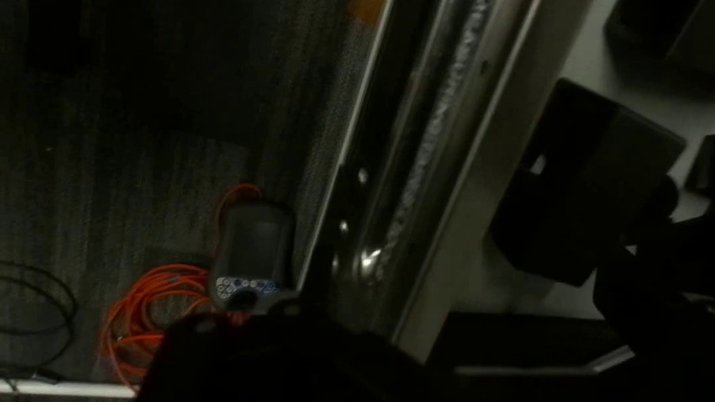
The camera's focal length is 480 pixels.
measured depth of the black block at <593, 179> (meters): 0.21
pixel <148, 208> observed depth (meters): 1.13
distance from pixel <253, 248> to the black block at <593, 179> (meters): 1.04
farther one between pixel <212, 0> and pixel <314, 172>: pixel <314, 172>
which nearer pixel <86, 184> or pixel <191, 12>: pixel <191, 12>
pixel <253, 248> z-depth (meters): 1.18
